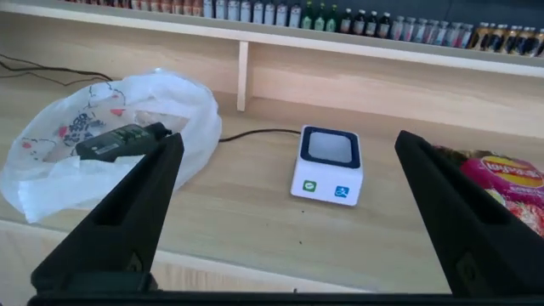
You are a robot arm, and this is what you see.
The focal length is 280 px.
Input: Depth estimate for point 525,50, please. Give it in cm.
Output: approx. 172.0 cm
Input: For point 482,21 and point 495,259, how much farther from the camera is the first in cm?
Output: approx. 180.7 cm
Input: How much more distant from the viewpoint is point 142,130 than point 167,280 in cm?
Output: approx. 12.0 cm
Input: Please identify which of point 505,38 and point 319,41 is nearest the camera.
Output: point 319,41
Input: If I drew a straight line from point 142,130 to point 482,21, how long would it be in cm?
Output: approx. 234.5 cm
